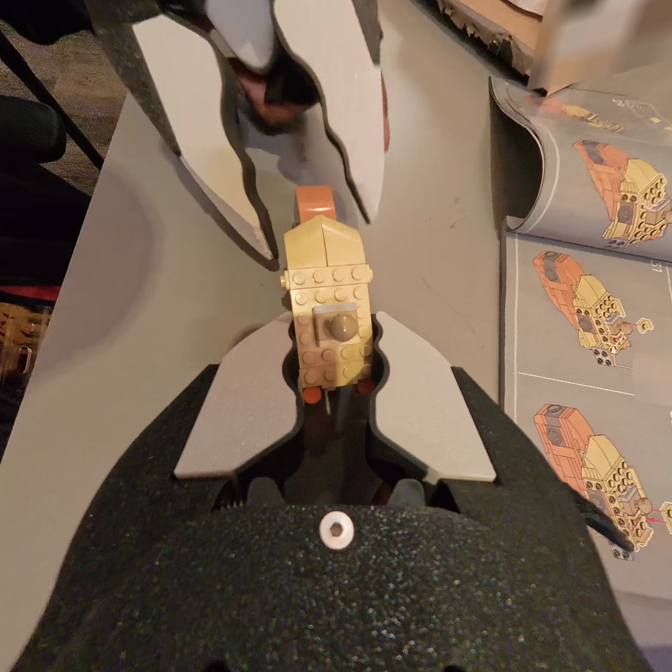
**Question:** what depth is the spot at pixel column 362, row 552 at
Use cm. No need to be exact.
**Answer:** roughly 5cm

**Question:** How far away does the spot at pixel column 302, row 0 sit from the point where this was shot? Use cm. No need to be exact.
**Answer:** roughly 10cm

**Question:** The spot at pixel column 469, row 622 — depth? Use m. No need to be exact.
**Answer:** roughly 0.04m

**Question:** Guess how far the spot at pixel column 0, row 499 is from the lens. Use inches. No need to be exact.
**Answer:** roughly 5in

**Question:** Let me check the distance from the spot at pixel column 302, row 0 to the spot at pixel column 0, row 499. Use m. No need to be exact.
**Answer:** roughly 0.24m

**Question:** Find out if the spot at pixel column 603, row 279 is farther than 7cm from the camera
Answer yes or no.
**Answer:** yes

